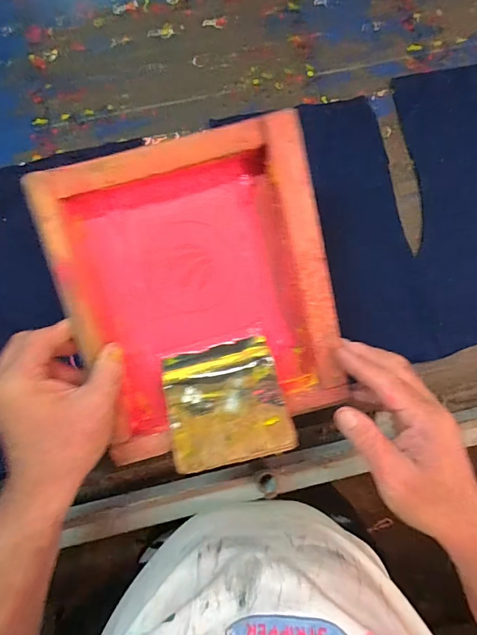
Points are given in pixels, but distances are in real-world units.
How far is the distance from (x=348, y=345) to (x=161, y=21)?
48.9cm

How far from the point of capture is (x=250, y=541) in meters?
0.35

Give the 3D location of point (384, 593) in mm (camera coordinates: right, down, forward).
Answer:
(122, 230, 331)

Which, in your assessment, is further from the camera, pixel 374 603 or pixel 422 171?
pixel 422 171

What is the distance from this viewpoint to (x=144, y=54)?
51.7 cm

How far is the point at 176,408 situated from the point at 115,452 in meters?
0.07

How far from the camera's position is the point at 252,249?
1.249 ft

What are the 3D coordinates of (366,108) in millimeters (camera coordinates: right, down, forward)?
(162, -265, 502)

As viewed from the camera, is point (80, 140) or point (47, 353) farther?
point (80, 140)

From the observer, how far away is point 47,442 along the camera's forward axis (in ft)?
0.96

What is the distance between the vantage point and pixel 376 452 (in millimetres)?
300

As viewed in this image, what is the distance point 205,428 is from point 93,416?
0.308ft

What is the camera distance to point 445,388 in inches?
18.64

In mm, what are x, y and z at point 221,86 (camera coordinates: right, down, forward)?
(-22, -297, 510)

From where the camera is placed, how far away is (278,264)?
0.38 m

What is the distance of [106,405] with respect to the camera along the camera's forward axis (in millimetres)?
320

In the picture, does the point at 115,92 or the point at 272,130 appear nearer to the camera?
the point at 272,130

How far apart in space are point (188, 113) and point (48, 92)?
182 mm

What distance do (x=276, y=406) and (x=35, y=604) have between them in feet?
0.79

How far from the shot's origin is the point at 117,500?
409 millimetres

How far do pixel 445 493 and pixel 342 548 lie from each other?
12.3 cm
